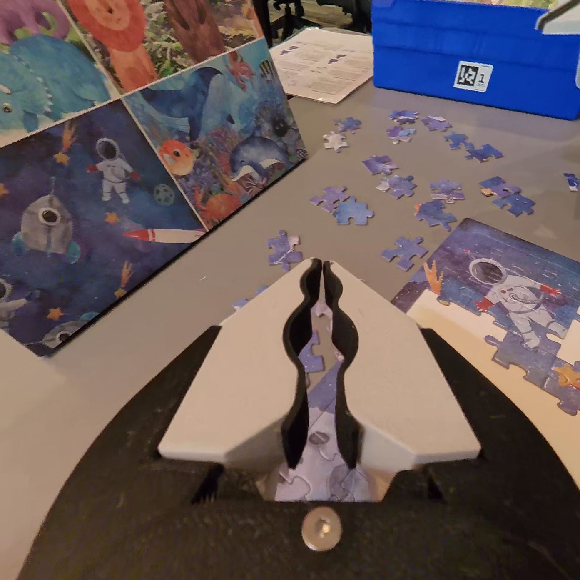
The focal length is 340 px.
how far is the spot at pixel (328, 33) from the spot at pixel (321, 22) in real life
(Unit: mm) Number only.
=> 2343
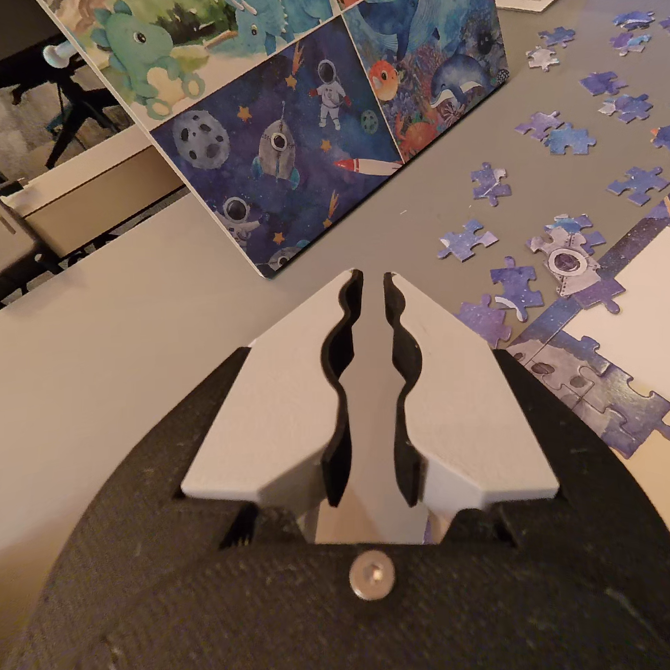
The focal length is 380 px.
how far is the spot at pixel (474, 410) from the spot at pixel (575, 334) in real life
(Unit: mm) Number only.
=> 167
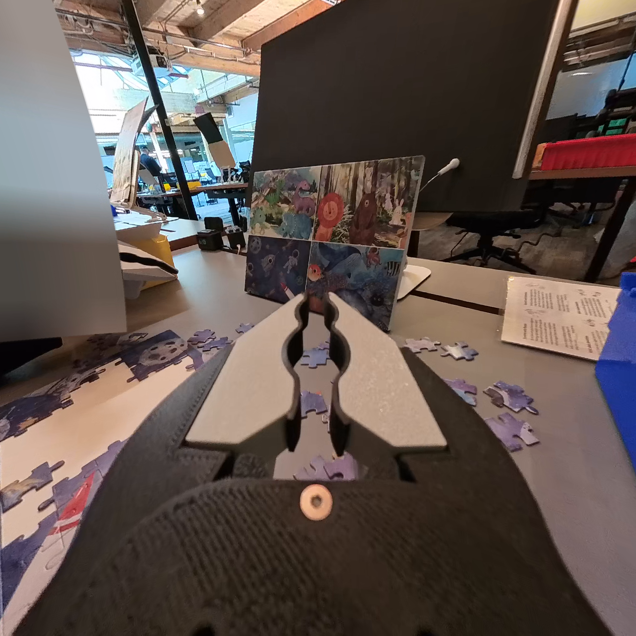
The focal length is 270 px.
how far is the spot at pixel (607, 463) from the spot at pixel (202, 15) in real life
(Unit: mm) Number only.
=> 7519
